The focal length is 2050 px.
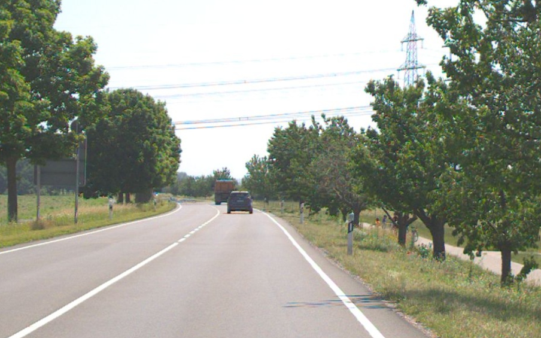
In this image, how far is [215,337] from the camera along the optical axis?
2098cm

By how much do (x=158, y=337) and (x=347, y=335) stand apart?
6.81ft

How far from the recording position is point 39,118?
67707 mm

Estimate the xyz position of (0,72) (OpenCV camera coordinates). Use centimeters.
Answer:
(-869, -310, 6616)

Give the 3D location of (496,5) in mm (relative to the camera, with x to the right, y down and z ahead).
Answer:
(3178, -2295, 28891)

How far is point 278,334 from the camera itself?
21.6 metres

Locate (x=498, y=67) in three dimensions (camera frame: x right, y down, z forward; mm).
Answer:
(3533, -1555, 31696)

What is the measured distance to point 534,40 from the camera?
1203 inches

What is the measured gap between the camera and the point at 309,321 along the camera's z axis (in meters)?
23.8

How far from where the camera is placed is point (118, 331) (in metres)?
21.9

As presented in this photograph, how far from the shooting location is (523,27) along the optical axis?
31.6 m

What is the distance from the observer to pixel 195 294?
2980 cm

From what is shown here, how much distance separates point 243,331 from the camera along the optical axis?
21.9 metres
